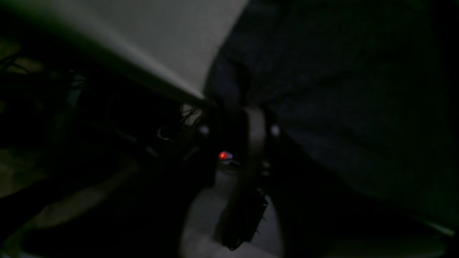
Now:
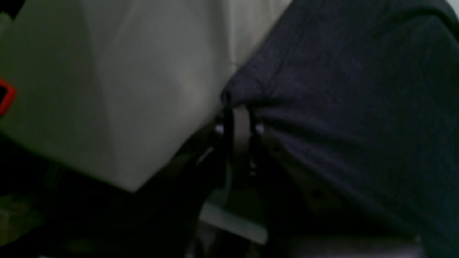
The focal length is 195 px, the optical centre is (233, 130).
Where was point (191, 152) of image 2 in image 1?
on the gripper
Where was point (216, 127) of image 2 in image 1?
moved
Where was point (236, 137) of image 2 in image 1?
moved
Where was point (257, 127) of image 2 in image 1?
moved
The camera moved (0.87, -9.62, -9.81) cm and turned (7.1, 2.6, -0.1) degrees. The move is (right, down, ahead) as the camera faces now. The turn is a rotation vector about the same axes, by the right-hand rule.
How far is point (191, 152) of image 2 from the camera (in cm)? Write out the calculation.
Match in image 1: it moves with the camera, so can't triangulate
Depth ≈ 8.2 cm
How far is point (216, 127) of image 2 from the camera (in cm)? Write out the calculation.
Match in image 1: it moved, so can't triangulate
Depth ≈ 9.9 cm
